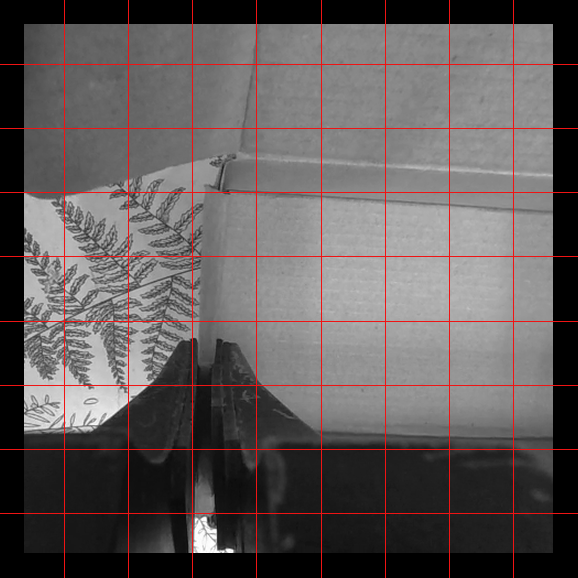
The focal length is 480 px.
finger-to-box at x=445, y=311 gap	89 millimetres.
